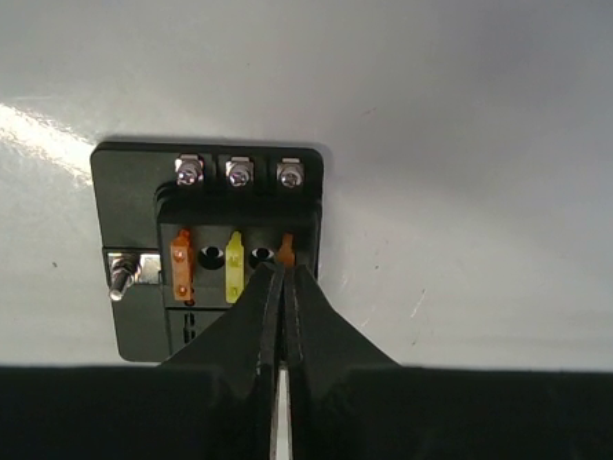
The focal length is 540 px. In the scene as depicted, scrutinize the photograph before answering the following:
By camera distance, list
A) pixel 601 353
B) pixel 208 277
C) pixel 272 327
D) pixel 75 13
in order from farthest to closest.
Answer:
1. pixel 601 353
2. pixel 208 277
3. pixel 75 13
4. pixel 272 327

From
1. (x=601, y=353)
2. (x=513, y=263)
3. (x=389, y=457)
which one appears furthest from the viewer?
(x=601, y=353)

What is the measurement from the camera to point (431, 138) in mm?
163

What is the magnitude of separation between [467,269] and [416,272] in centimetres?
1.7

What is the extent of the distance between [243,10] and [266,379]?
0.106 meters

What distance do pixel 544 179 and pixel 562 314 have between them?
5.8cm

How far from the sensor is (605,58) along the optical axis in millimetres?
151

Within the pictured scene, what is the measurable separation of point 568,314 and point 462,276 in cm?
4.5

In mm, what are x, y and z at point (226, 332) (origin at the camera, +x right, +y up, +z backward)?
(-14, -17, -93)

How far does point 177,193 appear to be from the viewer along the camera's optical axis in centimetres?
16.1

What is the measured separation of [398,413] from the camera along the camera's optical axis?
3.2 cm

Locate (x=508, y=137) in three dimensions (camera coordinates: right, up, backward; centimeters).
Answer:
(6.1, 2.8, -16.3)

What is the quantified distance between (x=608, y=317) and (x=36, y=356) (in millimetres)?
215

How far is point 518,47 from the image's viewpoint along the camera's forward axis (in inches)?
5.88

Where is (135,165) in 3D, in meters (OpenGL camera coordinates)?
(-0.051, 0.019, -0.161)

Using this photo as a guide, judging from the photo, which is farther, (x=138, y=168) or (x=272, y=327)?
(x=138, y=168)

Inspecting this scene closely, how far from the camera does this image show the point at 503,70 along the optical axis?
0.152 m

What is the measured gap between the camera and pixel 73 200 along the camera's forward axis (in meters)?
0.172

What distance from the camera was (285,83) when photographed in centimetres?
15.3

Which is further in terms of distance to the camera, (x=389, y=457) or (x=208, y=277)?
(x=208, y=277)

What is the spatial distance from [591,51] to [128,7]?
0.420 ft

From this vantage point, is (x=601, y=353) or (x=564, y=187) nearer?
(x=564, y=187)

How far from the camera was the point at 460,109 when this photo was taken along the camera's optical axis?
158 mm
